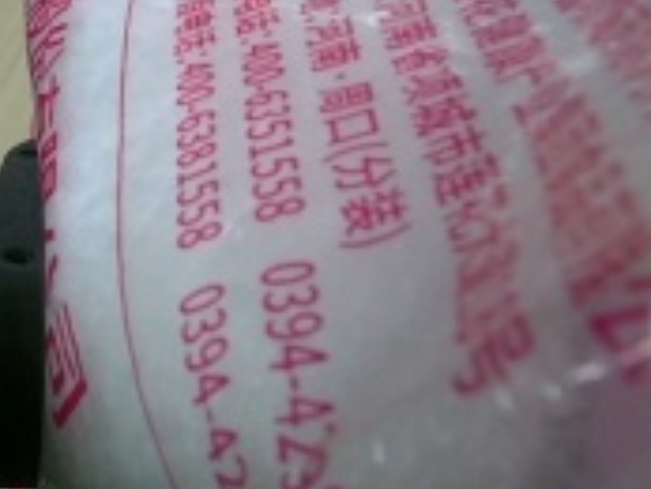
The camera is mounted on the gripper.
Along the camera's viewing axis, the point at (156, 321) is 0.07 m out.
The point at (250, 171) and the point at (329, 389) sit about 0.02 m from each other.
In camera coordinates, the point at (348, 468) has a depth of 0.06 m.
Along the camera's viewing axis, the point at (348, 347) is 0.07 m out.
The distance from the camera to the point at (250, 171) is 0.07 m.
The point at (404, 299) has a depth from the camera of 0.07 m.
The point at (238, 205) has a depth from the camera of 0.07 m.
